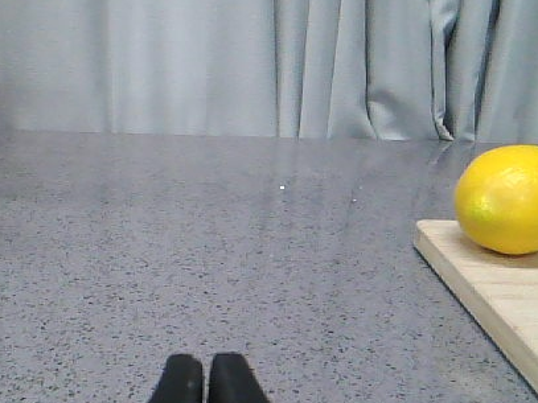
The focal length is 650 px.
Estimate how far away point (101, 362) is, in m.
0.305
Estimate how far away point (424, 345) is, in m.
0.328
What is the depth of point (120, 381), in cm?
29.2
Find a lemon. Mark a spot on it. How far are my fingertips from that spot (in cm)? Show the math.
Where the fingertips would meet: pixel (204, 400), depth ~ 11.6 cm
Lemon: pixel (518, 196), depth ~ 36.2 cm
Ahead = object depth - fingertip depth = 36.2 - 11.6 = 24.6 cm
Right of the fingertips ~ 17.2 cm
Down from the fingertips ~ -4.4 cm
Straight-line distance = sqrt(ahead**2 + right**2 + down**2) = sqrt(24.6**2 + 17.2**2 + (-4.4)**2) = 30.3 cm
